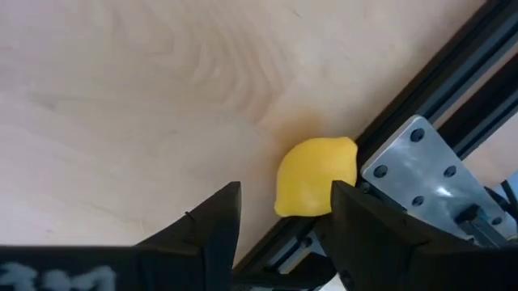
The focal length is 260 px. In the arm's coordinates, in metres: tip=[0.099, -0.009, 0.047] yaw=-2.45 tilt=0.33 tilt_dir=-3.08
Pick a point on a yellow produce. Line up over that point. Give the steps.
Yellow produce: pixel (315, 178)
Where the gripper would land: (252, 128)
Gap right in the image: about 0.030 m
Gap up in the image: about -0.019 m
Image right, in the arm's axes = (cos(yaw), sin(yaw)) = (cos(-2.45), sin(-2.45)) = (-0.770, -0.638)
Image up, in the arm's axes = (-sin(yaw), cos(yaw)) = (0.638, -0.770)
Move = gap right * image right + gap up * image up = 0.030 * (-0.770, -0.638) + (-0.019) * (0.638, -0.770) = (-0.035, -0.005) m
New position = tip + move = (0.099, -0.009) + (-0.035, -0.005) = (0.064, -0.014) m
Distance to move = sqrt((-0.035)^2 + (-0.005)^2) = 0.035 m
Lined up before moving (within 0.02 m)? 0.035 >= 0.02, so no
